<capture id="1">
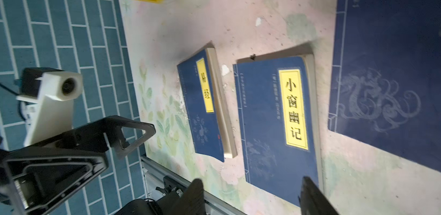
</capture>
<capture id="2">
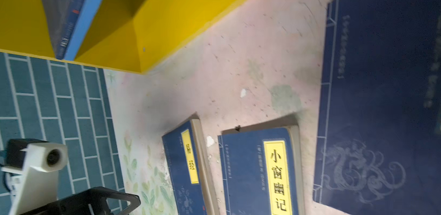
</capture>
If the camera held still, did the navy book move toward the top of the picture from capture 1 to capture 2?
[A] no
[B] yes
A

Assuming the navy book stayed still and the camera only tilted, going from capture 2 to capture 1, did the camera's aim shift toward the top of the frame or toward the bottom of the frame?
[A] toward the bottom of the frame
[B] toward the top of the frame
A

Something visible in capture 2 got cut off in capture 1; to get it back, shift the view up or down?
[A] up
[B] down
A

